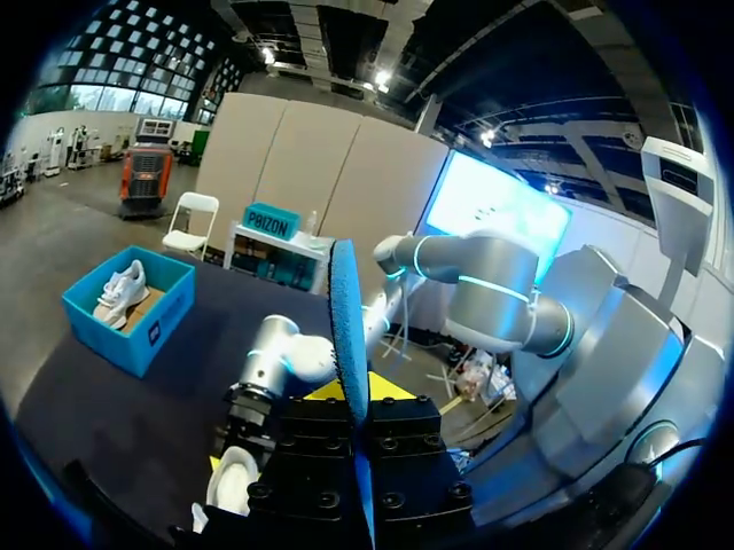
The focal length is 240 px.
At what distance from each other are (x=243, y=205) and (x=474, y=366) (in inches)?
110.54

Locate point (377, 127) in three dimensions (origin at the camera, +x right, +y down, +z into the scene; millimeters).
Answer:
(126, -1351, 1836)

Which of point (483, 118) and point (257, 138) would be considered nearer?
point (257, 138)

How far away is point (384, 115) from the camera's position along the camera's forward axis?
5294 mm

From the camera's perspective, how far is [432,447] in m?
0.065

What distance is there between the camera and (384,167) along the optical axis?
1.971m

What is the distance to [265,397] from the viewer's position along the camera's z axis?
1.301 feet

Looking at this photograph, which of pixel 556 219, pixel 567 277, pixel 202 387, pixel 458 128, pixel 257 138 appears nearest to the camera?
pixel 567 277

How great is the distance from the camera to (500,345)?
1.030 feet

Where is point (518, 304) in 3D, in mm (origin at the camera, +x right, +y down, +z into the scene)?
(220, 34, 292)

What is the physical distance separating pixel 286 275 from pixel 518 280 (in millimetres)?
1787

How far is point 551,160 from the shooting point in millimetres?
3936

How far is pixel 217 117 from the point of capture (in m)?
1.766

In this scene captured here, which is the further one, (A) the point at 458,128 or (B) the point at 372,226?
(A) the point at 458,128

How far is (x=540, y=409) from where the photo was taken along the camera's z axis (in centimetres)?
35.5

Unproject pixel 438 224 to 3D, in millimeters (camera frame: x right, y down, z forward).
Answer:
(601, -453, 1842)

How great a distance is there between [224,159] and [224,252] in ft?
3.312

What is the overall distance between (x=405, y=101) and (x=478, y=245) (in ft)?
21.475

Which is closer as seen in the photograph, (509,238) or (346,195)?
(509,238)

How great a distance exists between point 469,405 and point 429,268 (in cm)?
197.9

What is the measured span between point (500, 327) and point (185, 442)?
2.024ft

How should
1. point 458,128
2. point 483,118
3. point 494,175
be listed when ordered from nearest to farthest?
1. point 494,175
2. point 483,118
3. point 458,128

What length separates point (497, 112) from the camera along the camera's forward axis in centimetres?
372.1
